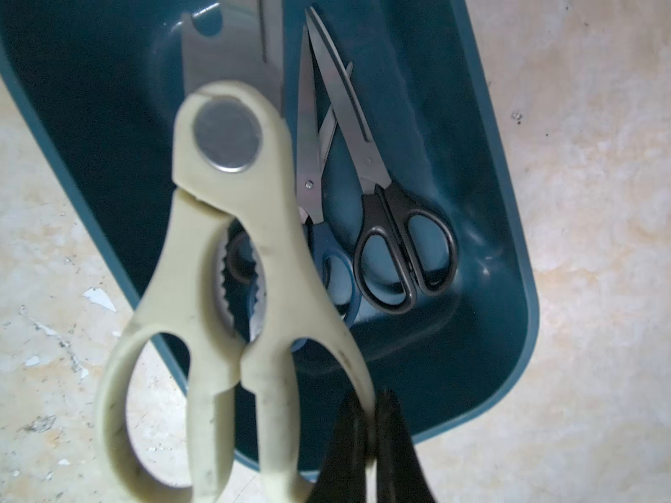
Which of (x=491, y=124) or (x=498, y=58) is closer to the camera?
(x=491, y=124)

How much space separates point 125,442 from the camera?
0.097 meters

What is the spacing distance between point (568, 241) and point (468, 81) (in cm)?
13.8

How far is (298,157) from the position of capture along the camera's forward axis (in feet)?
0.555

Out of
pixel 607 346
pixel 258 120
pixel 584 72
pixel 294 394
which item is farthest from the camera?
pixel 607 346

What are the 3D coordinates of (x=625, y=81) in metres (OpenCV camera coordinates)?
(0.179, -0.098, 0.152)

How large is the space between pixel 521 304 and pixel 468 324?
0.159ft

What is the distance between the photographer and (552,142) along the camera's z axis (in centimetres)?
16.3

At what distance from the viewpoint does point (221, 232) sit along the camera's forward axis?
0.265 ft

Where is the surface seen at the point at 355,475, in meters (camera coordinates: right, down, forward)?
(0.005, 0.046, 0.063)

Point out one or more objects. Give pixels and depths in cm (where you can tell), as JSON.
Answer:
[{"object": "box", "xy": [508, 218], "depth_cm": 11.2}, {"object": "cream scissors", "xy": [233, 261]}]

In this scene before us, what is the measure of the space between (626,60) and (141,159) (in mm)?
279

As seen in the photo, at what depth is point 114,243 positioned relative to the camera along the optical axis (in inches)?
4.90

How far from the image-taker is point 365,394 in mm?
81

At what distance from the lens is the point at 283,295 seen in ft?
0.263

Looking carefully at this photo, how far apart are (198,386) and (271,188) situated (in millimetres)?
60

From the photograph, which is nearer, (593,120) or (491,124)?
(491,124)

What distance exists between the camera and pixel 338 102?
16.3 cm
